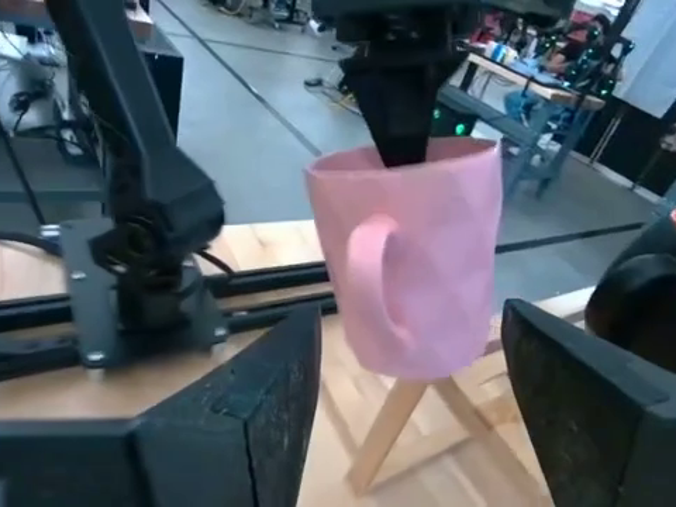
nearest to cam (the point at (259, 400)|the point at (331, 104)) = point at (259, 400)
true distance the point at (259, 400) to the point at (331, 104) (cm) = 417.5
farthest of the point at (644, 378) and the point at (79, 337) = point at (79, 337)
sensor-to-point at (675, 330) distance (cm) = 27.4
